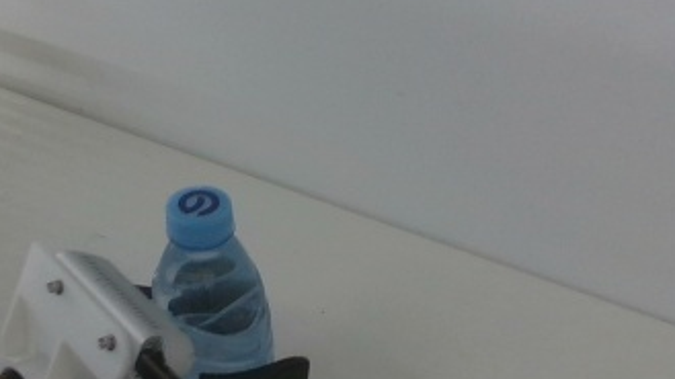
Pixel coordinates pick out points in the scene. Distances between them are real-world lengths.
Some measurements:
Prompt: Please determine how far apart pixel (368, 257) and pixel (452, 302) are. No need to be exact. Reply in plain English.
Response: The distance is about 7 centimeters.

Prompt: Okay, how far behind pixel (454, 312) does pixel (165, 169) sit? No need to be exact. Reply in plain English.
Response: 10 centimeters.

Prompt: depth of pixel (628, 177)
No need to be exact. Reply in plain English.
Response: That's 58 centimeters.

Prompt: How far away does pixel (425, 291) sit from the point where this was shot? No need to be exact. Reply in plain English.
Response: About 64 centimeters from the camera.

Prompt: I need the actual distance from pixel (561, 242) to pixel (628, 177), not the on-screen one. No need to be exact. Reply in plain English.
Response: About 7 centimeters, straight-line.

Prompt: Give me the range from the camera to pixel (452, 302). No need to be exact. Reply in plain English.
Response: 63 centimeters from the camera.

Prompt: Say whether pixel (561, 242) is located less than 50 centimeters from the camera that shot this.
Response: No

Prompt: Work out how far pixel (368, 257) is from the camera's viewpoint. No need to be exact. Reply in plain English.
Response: Pixel (368, 257) sits about 66 centimeters away.

